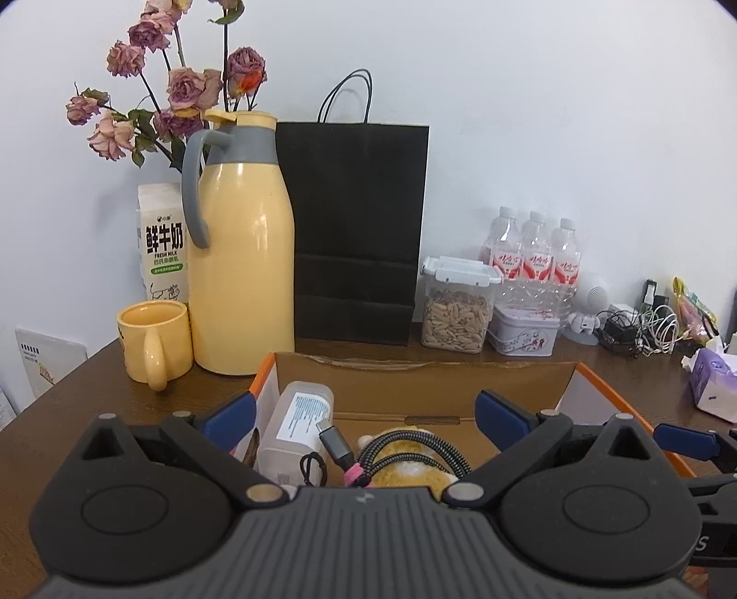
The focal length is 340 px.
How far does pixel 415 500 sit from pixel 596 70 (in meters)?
0.822

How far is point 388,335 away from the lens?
526 millimetres

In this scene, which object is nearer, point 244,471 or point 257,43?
point 244,471

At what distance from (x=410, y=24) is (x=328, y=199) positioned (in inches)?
15.35

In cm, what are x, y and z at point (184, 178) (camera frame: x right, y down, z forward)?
(-18.0, -12.9, 29.1)

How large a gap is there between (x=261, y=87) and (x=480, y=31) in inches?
16.79

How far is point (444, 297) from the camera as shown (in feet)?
1.626

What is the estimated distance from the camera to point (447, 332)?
509mm

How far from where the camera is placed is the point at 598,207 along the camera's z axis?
562mm

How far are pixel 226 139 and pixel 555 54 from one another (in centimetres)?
63.7

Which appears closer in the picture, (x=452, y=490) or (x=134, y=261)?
(x=452, y=490)

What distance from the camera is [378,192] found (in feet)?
1.539

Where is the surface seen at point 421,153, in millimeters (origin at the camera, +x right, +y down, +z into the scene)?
(76, -214, 441)

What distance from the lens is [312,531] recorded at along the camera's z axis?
1.93 inches

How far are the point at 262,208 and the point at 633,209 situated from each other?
0.726m

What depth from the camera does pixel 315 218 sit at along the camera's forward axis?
491 mm

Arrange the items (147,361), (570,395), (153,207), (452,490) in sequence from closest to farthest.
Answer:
(452,490)
(147,361)
(570,395)
(153,207)

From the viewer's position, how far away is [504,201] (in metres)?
0.570

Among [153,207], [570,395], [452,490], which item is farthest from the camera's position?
[153,207]

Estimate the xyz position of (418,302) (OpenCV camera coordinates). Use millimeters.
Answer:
(86, -10, 568)

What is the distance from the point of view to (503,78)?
0.497m

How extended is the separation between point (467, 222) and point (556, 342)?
11.03 inches
